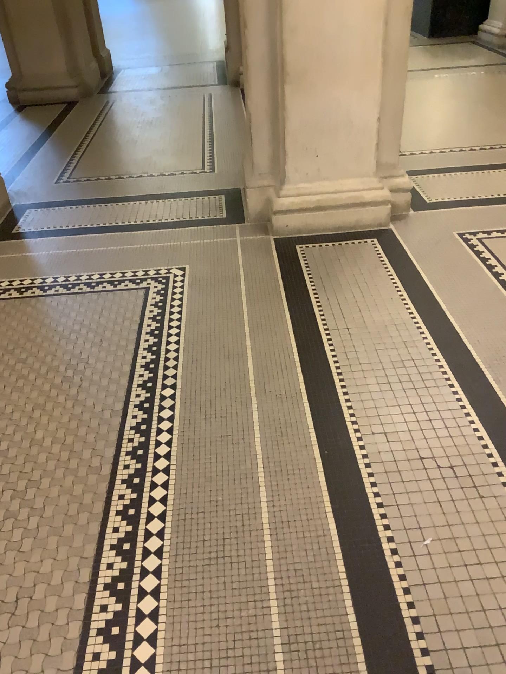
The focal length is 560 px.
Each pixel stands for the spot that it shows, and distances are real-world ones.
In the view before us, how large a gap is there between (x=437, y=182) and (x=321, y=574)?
313 centimetres

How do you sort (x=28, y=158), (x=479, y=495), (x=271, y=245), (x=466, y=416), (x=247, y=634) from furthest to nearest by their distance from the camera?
(x=28, y=158)
(x=271, y=245)
(x=466, y=416)
(x=479, y=495)
(x=247, y=634)

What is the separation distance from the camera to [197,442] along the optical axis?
203cm

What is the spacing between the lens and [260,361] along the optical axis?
7.86 feet

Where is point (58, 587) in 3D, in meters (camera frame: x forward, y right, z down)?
(1.59, -0.55, 0.73)

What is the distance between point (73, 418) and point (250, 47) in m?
2.23

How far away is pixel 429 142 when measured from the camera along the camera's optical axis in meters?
4.64

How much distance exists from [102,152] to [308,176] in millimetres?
2375

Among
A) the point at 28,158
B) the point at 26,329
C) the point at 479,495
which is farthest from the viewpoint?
the point at 28,158

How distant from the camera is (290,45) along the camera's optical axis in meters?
2.85

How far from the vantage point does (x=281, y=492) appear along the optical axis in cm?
182

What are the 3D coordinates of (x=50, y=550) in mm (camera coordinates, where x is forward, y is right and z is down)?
(1683, -607, 664)

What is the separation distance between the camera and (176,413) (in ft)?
7.07

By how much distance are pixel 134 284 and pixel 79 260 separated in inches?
19.3

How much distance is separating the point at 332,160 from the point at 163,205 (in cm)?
127

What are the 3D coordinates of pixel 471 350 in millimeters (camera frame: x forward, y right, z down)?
(2330, 916, 85)

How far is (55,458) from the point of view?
6.54 feet

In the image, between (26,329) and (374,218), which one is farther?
(374,218)

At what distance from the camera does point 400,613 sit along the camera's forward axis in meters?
1.46

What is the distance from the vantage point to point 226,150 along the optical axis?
190 inches

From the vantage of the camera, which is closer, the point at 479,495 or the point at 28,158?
the point at 479,495

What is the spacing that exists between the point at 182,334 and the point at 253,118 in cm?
150

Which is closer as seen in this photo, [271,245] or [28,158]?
[271,245]
